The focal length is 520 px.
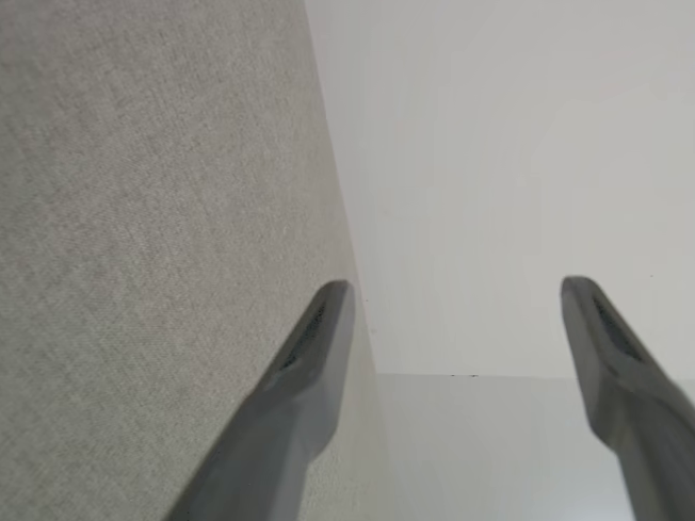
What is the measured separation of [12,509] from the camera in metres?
0.165

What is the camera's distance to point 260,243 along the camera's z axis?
277 mm

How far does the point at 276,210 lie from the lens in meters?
0.294

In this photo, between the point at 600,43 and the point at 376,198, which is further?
the point at 376,198

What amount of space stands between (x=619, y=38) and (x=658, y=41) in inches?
1.12

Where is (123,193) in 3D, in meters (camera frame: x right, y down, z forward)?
(-0.073, -0.023, 0.191)

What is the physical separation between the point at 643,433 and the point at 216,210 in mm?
205

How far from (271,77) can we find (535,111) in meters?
0.216

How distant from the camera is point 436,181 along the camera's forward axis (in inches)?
18.51

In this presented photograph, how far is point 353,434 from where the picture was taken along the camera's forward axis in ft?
1.357

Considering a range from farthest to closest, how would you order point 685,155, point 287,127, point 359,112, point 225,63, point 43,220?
point 359,112 → point 685,155 → point 287,127 → point 225,63 → point 43,220

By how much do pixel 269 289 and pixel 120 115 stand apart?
119 millimetres

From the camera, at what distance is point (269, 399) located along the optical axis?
0.082 metres

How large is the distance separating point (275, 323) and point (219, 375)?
5.1 centimetres

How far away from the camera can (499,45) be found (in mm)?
372

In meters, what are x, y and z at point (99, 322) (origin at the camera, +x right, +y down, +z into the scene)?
(-0.076, 0.019, 0.185)

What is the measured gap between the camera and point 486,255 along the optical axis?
51.4 cm

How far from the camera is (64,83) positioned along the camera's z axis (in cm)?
16.7

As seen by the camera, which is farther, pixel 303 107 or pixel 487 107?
pixel 487 107

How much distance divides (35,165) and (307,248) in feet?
0.604

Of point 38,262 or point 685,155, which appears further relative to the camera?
point 685,155

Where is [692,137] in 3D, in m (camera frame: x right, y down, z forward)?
(0.272, -0.097, 0.368)

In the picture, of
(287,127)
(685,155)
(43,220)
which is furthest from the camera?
(685,155)
